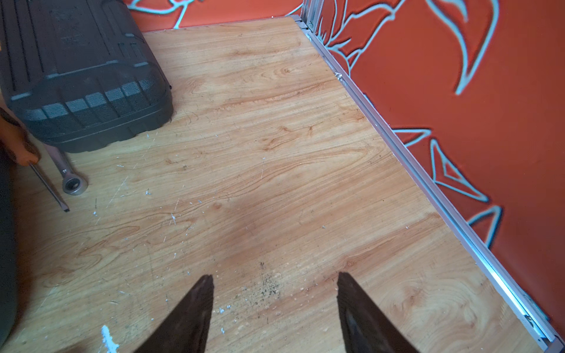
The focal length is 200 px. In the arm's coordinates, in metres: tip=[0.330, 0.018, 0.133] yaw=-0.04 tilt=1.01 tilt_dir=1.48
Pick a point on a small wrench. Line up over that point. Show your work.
Small wrench: at (75, 184)
Going straight down, the gripper lands at: (267, 292)
Offset right in the picture ~ -0.217 m
Offset up in the picture ~ 0.093 m
Picture right, in the arm's axes = (cos(yaw), sin(yaw)) = (cos(-0.04), sin(-0.04)) = (0.999, -0.040)
Picture up, in the arm's axes = (-sin(yaw), cos(yaw)) = (0.040, 0.999)
Move = offset right * picture right + offset up * picture up = -0.217 * (0.999, -0.040) + 0.093 * (0.040, 0.999) = (-0.213, 0.102) m
Goal = tip + move = (0.330, 0.018) + (-0.213, 0.102) = (0.117, 0.120) m
Distance to move = sqrt((-0.213)**2 + 0.102**2) = 0.236 m
Lined up before moving (within 0.02 m)? 0.236 >= 0.02, so no
